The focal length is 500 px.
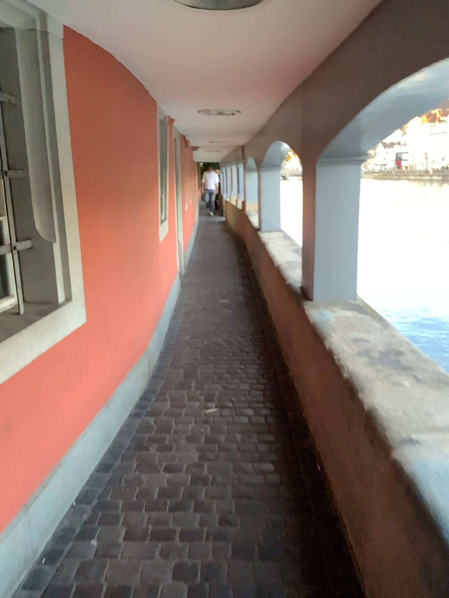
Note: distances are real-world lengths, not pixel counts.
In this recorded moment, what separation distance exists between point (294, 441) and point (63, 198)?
1667mm

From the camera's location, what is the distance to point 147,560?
182 cm

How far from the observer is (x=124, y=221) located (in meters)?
2.76

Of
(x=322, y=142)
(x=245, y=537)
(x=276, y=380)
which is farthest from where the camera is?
(x=276, y=380)

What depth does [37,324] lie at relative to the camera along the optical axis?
72.6 inches

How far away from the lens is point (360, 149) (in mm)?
2676

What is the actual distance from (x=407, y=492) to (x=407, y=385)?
0.63 m

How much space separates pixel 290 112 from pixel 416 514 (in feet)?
8.70

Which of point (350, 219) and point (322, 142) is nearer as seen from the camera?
point (322, 142)

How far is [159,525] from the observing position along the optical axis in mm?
2008

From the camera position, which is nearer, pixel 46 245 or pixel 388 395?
pixel 388 395

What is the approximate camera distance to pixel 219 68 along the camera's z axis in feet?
8.79

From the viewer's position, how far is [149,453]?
8.23ft

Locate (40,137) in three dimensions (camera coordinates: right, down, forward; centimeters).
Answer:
(-73, -62, 198)

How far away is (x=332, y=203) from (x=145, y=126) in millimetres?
1246

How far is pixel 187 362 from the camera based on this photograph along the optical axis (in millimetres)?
3691

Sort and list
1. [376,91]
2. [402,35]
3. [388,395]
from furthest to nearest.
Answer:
[388,395] → [376,91] → [402,35]

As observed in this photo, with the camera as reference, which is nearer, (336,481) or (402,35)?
(402,35)

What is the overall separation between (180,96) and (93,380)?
2.20 metres

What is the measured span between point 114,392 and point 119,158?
1263 millimetres

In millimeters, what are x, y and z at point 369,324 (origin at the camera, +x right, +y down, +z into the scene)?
(749, 166, 2547)

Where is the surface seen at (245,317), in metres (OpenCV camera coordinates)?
(0.21, 0.24, 4.71)

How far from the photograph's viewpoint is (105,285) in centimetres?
253
